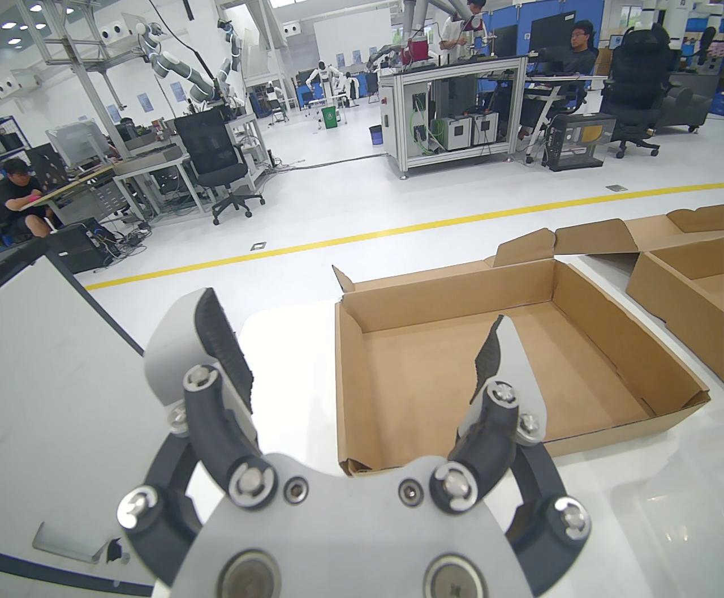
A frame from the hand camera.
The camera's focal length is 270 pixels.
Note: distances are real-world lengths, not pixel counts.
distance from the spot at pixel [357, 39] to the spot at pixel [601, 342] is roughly 7.15 metres
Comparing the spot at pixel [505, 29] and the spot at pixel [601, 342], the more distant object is the spot at pixel [505, 29].
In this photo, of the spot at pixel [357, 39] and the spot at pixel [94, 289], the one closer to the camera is the spot at pixel [94, 289].
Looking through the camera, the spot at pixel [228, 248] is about 2.38 metres away.
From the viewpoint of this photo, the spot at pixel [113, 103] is 3.52 metres away.
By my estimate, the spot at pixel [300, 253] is 2.09 metres from the camera.
